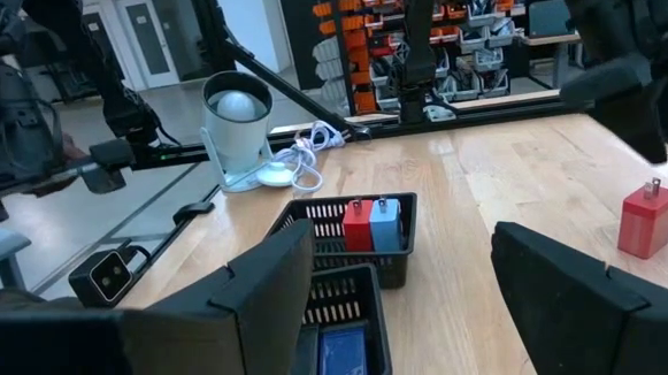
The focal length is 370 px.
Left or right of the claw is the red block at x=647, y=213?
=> right
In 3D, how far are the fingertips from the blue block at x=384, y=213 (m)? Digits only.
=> 0.274
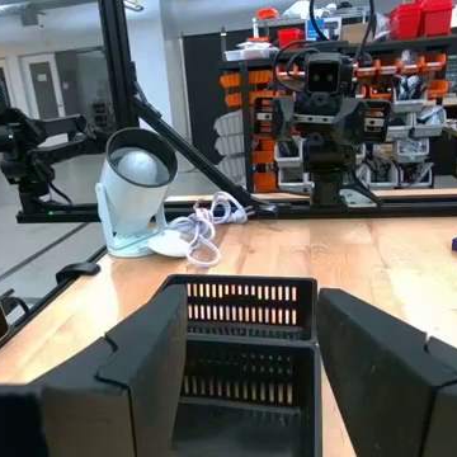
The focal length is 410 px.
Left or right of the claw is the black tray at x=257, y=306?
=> right
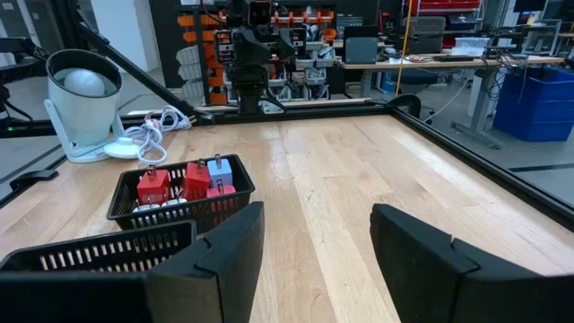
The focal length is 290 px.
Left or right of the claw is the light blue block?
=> left
